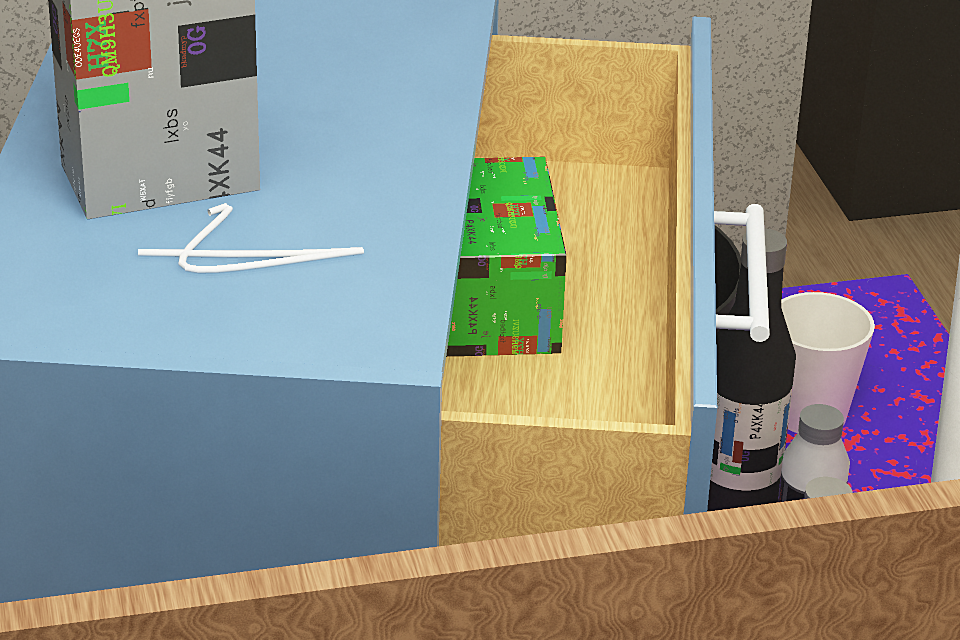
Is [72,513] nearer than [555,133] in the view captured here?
Yes

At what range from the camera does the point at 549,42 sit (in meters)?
1.622

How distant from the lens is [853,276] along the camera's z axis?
3763 mm

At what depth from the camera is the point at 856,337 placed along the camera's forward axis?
1872 millimetres

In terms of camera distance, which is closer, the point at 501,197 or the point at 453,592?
the point at 453,592

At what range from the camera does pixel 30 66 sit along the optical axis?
2.108 meters

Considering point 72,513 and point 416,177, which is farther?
point 416,177

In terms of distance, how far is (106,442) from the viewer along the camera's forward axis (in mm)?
1270

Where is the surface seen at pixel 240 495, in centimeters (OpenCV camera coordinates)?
(-12.5, 9.1, 128.4)

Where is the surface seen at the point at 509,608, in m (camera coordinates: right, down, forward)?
(0.014, 0.136, 1.167)

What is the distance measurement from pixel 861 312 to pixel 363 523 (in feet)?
2.235

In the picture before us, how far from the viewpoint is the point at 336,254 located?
1.331 metres

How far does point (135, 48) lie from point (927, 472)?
2.568 feet

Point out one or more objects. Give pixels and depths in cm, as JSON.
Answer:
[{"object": "bottle", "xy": [753, 395], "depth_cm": 170.5}, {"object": "cup", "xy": [826, 350], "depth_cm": 181.6}]

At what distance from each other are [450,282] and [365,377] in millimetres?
99

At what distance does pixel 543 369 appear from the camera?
146.8cm

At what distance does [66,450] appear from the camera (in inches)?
50.20

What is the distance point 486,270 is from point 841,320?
51.6cm
